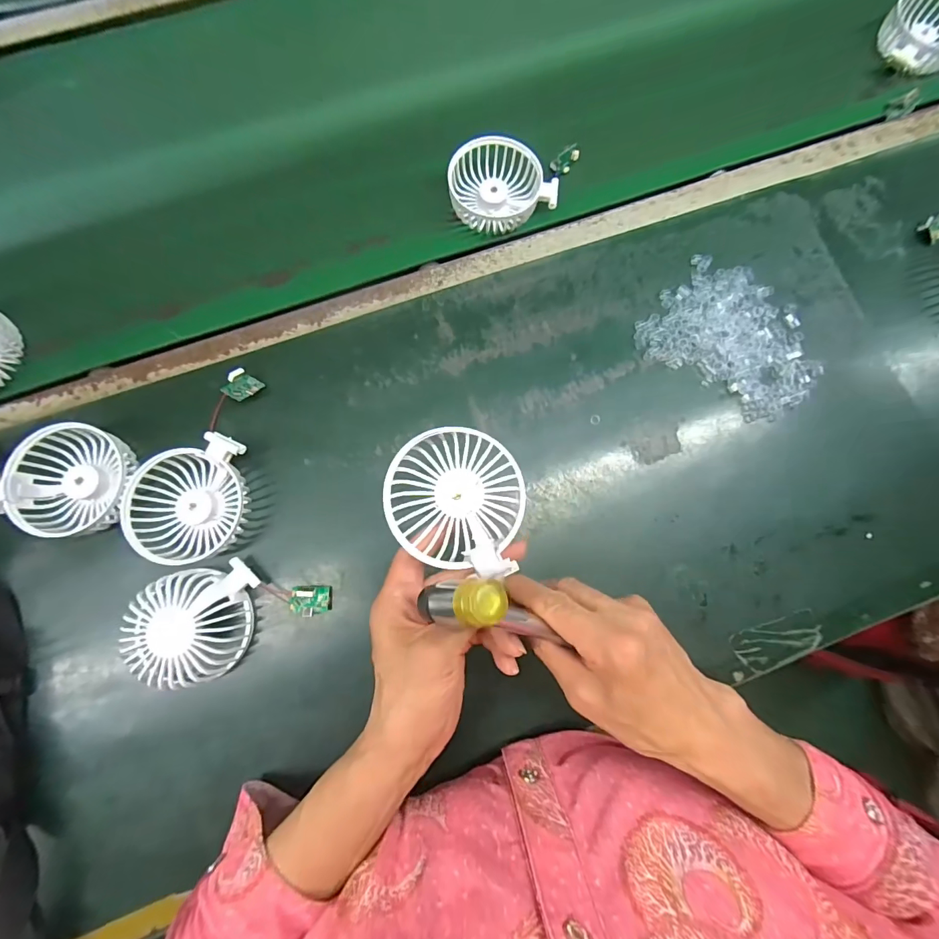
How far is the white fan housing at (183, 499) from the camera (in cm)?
35.1
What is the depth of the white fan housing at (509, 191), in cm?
42.1
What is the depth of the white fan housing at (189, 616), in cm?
33.2
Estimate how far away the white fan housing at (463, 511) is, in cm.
28.6
